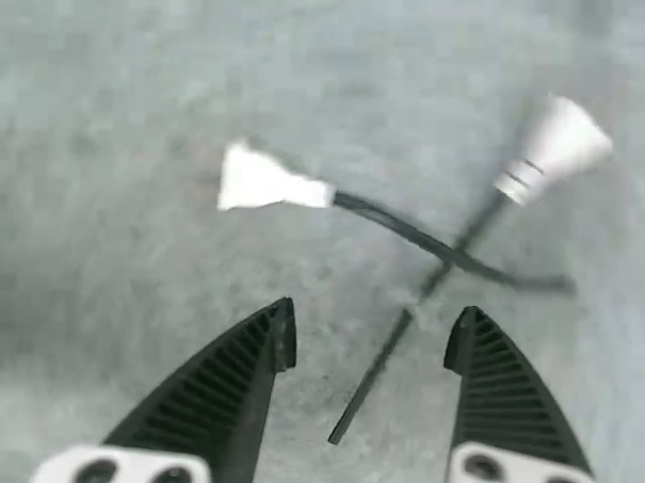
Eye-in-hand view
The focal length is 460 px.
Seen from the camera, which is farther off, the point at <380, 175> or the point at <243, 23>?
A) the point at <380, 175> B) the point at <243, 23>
A) the point at <380, 175>
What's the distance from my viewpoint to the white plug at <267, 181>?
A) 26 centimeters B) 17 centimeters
B) 17 centimeters
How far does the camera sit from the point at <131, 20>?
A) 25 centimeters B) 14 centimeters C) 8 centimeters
B) 14 centimeters
